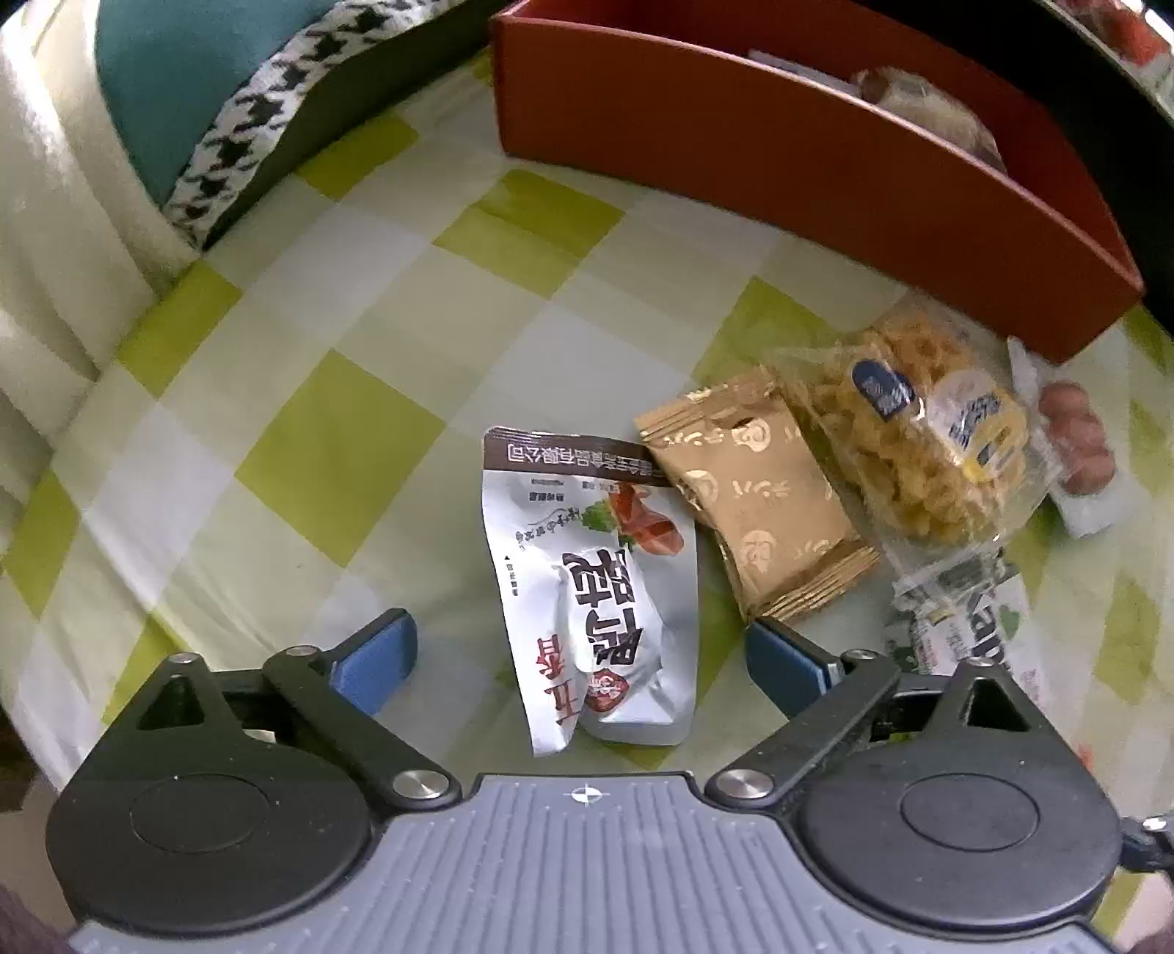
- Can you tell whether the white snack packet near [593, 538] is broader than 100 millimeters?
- Nope
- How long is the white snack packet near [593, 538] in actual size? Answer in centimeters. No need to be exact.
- 9 centimeters end to end.
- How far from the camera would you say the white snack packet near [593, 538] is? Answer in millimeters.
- 151 millimeters or so.
